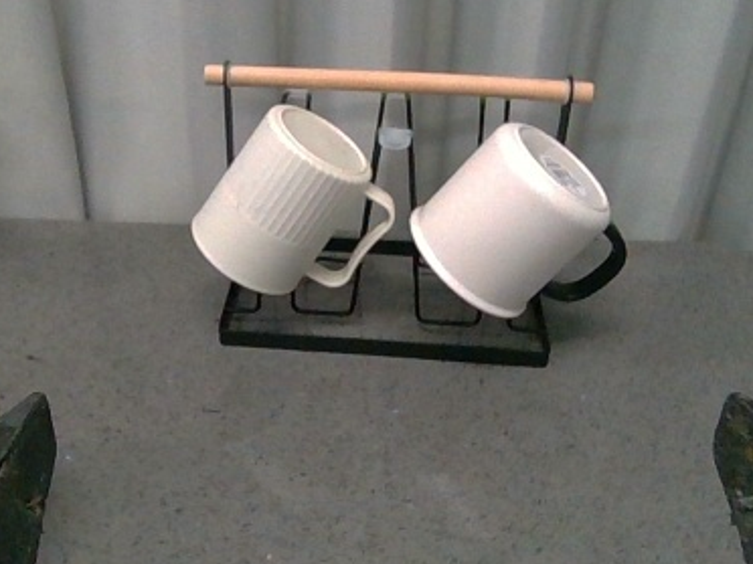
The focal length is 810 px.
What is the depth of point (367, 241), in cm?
52.3
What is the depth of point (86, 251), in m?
0.668
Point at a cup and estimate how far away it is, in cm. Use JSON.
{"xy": [298, 178], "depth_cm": 47.1}
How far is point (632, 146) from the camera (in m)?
0.671
